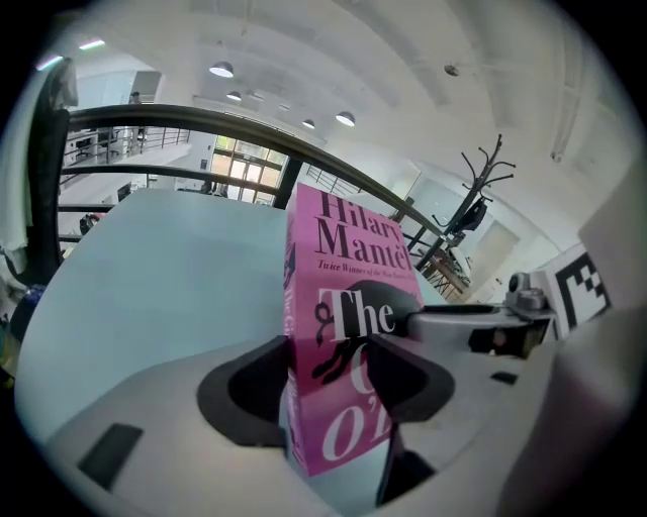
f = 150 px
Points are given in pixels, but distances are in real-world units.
What distance separates pixel (451, 150) from pixel (353, 351)?
4.197 m
Could you estimate how far pixel (405, 211) is from the camera?
1.071 m
pixel (418, 185) further from lens than pixel (361, 326)
Reply YES or NO.
YES
